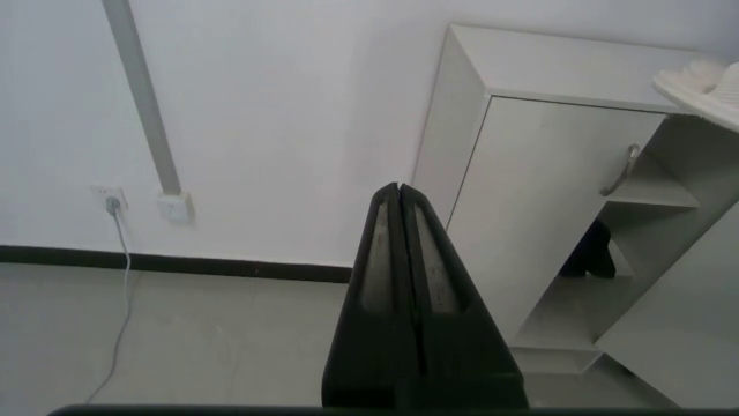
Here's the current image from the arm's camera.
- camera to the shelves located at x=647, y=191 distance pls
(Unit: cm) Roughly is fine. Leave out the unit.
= 72
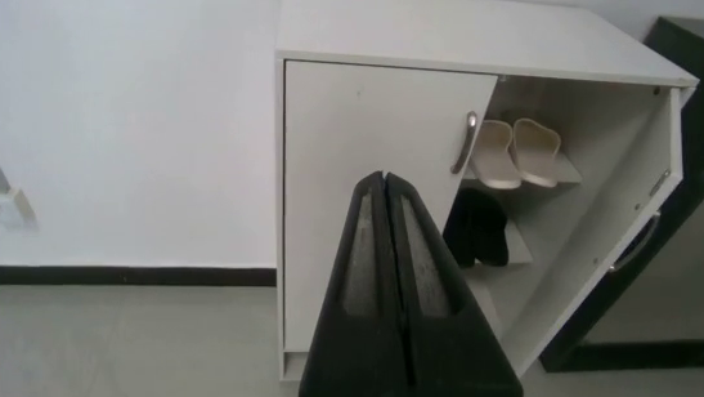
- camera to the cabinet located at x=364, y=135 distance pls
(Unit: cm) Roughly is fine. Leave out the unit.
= 52
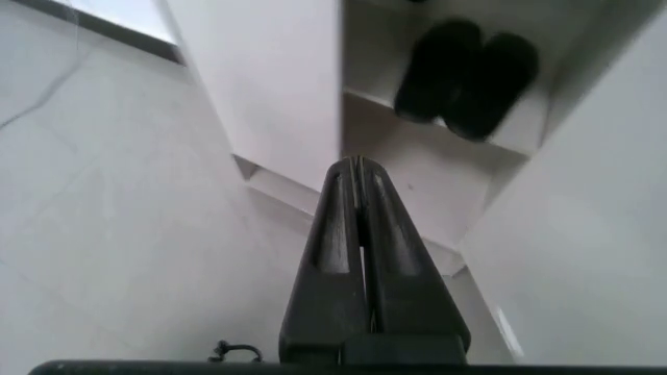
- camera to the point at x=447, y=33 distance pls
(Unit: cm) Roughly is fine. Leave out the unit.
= 53
